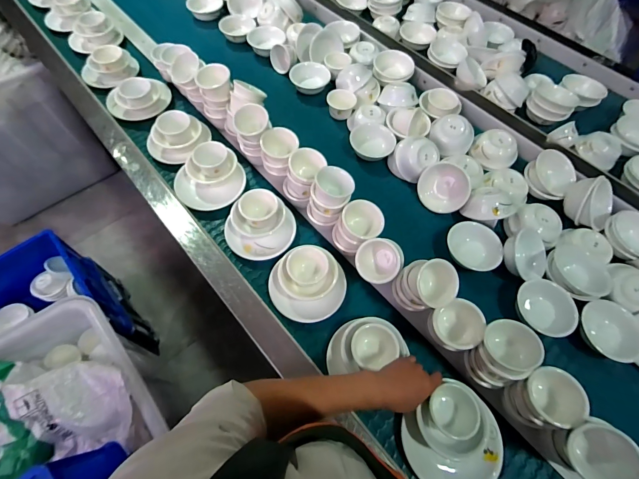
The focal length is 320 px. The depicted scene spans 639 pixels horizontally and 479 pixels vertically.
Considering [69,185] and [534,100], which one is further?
[69,185]

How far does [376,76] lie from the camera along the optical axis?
0.871 meters

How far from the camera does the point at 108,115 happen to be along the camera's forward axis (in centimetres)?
77.8

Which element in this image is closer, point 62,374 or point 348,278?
point 348,278

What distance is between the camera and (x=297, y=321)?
0.608 m

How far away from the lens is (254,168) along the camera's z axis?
2.561ft

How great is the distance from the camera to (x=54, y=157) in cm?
145.8

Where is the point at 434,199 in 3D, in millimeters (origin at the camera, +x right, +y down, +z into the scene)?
(263, -92, 731)

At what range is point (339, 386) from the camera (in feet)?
1.428

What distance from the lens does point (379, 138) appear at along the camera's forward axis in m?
0.804

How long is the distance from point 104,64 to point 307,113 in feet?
1.835

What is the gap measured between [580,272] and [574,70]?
687 mm

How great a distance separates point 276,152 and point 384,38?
0.629 metres

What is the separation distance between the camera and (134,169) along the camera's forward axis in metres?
0.709

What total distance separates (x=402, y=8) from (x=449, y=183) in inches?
28.95

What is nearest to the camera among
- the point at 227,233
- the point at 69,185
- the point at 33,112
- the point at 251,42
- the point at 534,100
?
the point at 227,233

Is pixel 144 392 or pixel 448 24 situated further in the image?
pixel 448 24

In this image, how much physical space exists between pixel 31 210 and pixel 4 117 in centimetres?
48.5

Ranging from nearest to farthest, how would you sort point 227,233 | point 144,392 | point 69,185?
point 227,233 → point 144,392 → point 69,185

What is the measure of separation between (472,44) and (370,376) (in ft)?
3.394

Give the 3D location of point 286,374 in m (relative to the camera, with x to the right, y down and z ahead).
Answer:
(-0.054, 0.224, 0.528)

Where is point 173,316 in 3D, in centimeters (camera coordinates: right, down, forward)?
(-64.1, 34.0, 140.2)

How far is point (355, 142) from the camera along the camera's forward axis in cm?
80.1
